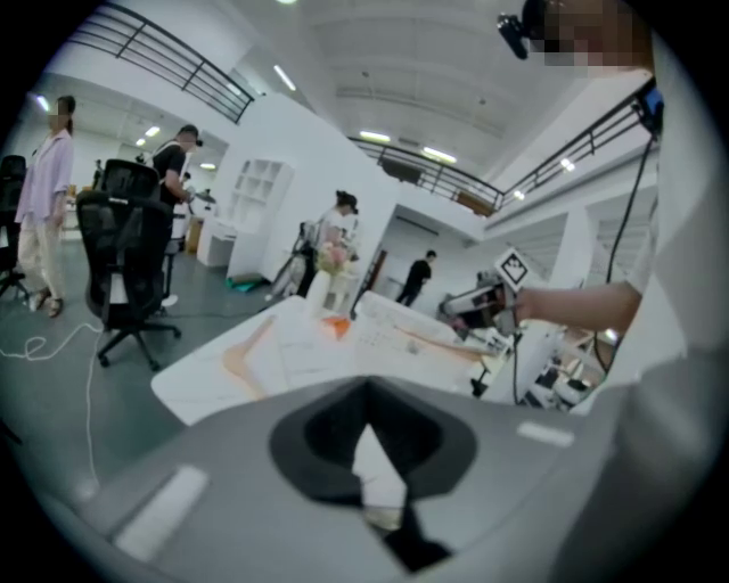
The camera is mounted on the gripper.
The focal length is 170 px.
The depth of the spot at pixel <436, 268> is 4.26 meters.
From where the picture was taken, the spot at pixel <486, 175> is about 4.17 meters away.
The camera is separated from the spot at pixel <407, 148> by 4.85 meters.
